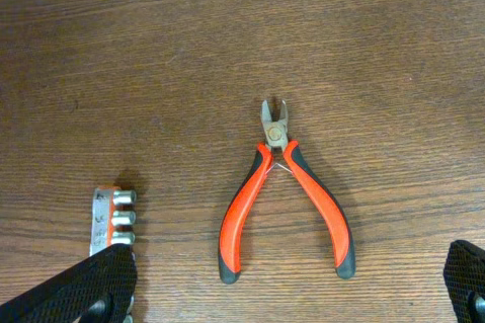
Across the image, toward the handle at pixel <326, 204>, which way does the metal bit holder at pixel <112, 205> need to go? Left or right?
(A) left
(B) right
B
Is the gripper's fingertip position past the metal bit holder at pixel <112, 205> after moving 20 centimetres forward?
(A) No
(B) Yes
B
